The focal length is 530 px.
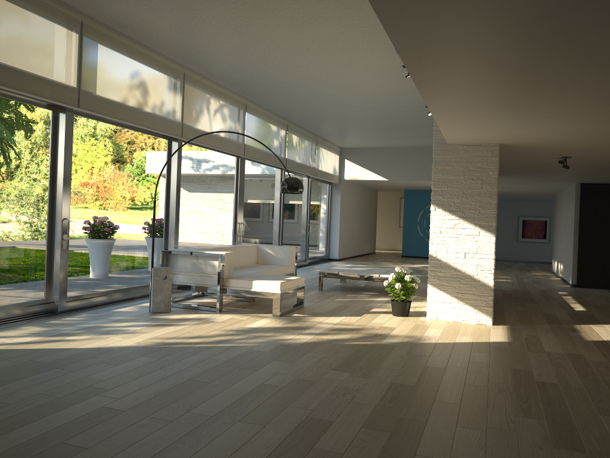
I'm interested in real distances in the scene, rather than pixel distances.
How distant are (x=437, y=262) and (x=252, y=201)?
4358mm

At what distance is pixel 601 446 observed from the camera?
2567 millimetres

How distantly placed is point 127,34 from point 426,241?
1270 centimetres

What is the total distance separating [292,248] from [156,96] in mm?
2884

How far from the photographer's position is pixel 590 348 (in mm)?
4733

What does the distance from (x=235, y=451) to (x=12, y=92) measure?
161 inches

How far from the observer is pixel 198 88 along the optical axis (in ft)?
24.4

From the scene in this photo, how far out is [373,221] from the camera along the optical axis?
1818 cm

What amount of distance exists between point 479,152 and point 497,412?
11.2 feet

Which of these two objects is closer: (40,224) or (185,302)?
(40,224)

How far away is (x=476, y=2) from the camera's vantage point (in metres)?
2.14

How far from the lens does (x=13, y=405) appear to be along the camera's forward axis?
9.24ft

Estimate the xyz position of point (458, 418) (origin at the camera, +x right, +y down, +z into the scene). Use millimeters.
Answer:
(833, 1067, 2869)

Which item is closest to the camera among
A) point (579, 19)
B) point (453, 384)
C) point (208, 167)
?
point (579, 19)

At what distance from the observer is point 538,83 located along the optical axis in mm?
3298

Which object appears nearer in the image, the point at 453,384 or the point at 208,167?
the point at 453,384

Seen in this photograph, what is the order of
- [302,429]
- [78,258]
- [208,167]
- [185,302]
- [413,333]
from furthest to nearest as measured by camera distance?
[208,167], [185,302], [78,258], [413,333], [302,429]

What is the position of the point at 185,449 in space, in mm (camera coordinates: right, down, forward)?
(-533, 1014, 2355)

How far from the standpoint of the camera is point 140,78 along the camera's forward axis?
6245mm

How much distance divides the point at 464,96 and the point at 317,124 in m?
7.35

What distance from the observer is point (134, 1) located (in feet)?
16.4

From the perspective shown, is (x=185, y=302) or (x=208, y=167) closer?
(x=185, y=302)

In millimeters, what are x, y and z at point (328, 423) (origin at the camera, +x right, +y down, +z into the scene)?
(122, 1040, 2737)
